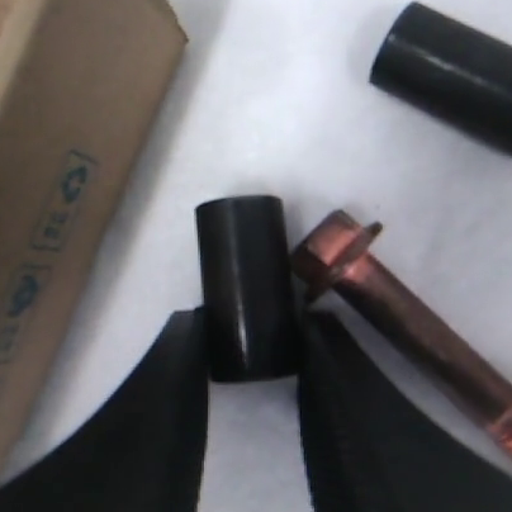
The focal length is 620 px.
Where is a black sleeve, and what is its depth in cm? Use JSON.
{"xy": [246, 283], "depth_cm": 10.8}
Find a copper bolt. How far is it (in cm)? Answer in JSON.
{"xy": [437, 351], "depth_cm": 10.4}
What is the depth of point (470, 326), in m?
0.111
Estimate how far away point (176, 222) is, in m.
0.123
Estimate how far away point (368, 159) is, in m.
0.117
